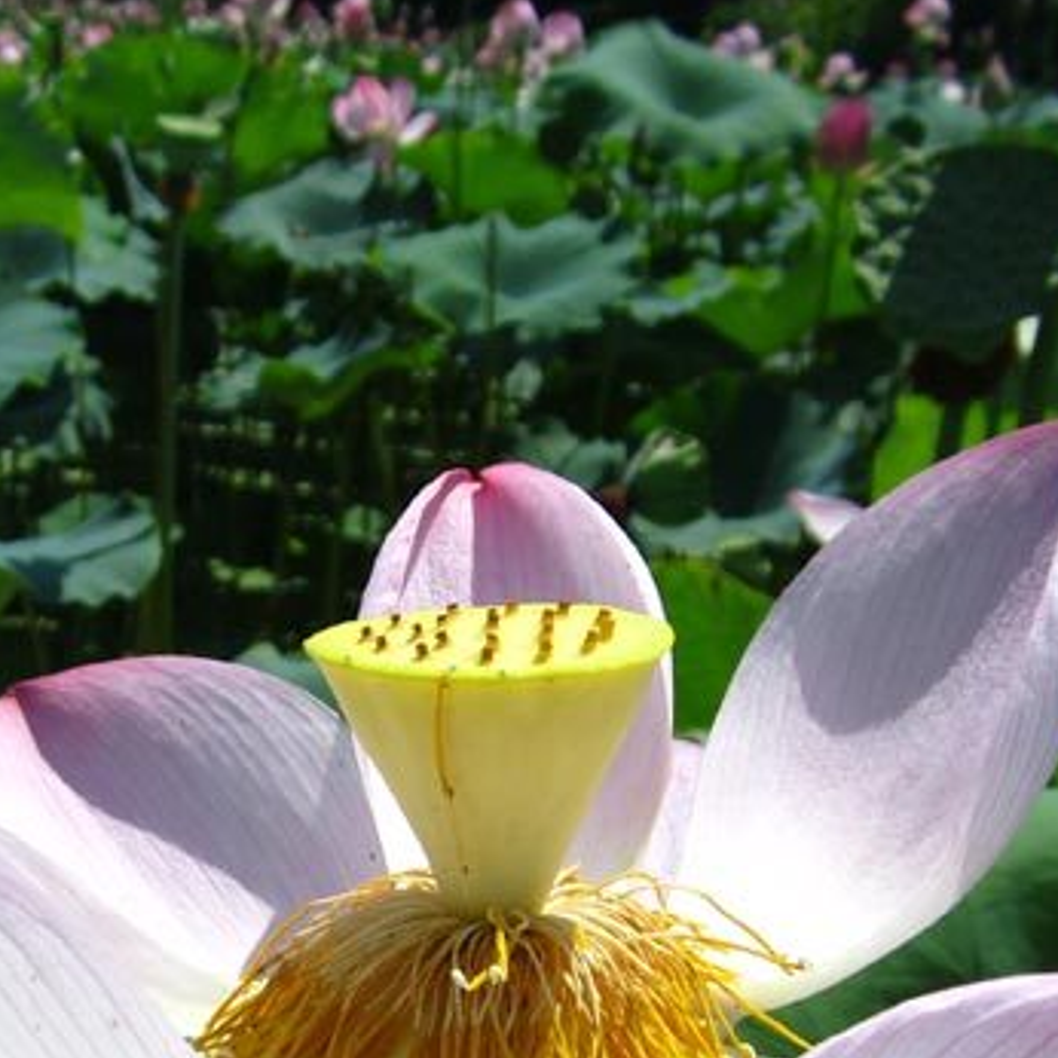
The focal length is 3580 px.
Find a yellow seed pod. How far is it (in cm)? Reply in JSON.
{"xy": [493, 729], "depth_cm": 47.1}
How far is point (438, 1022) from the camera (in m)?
0.482
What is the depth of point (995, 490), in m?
0.502
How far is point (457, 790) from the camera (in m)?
0.483
